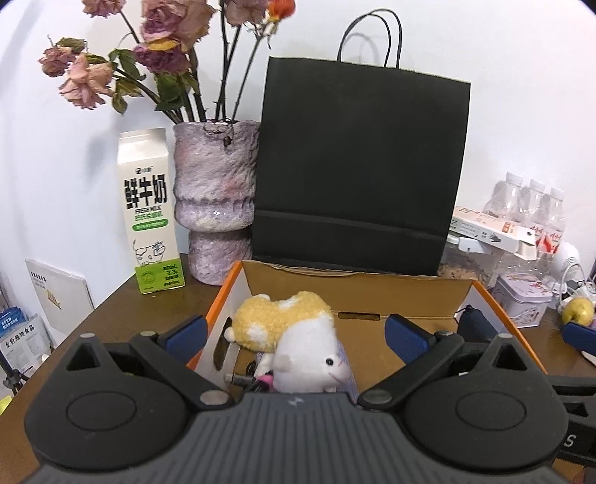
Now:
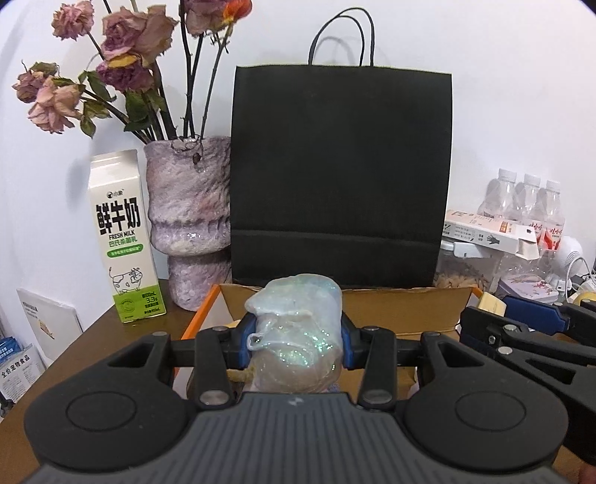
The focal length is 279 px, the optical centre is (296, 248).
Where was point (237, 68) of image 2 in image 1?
[270, 58]
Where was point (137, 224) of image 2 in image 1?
[163, 200]
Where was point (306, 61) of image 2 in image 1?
[335, 57]
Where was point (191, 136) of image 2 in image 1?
[222, 119]
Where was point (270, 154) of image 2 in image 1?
[297, 142]
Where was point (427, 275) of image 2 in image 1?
[432, 265]
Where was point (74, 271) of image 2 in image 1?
[88, 243]
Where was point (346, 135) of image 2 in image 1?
[369, 131]
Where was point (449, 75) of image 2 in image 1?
[468, 84]
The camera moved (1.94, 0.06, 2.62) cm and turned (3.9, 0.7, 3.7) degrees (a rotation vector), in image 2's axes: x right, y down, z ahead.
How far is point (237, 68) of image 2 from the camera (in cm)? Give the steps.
In image 1: (270, 58)
Lens distortion: too large to triangulate
Depth ≈ 27.1 cm
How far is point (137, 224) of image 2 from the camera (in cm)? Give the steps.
In image 1: (163, 200)
Lens distortion: too large to triangulate
Depth ≈ 31.5 cm
